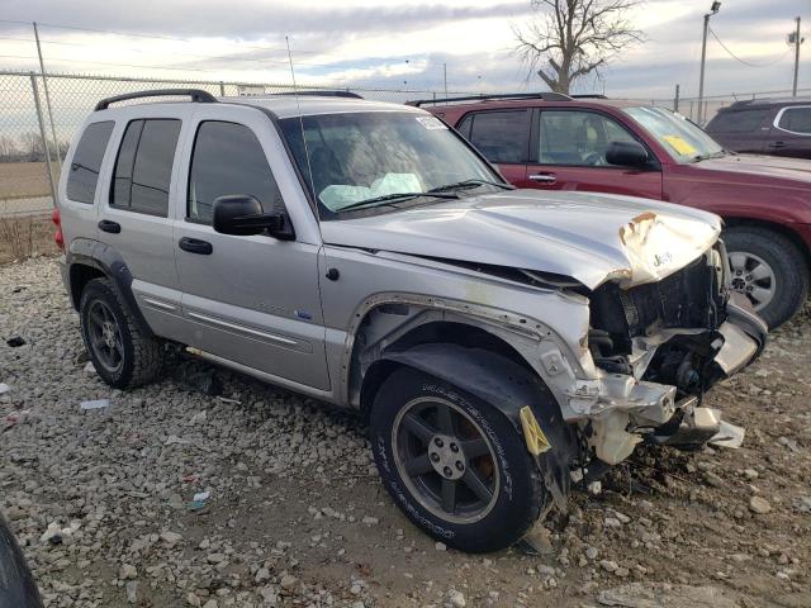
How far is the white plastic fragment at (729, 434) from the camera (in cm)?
392.2
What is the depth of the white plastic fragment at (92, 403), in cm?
489.1
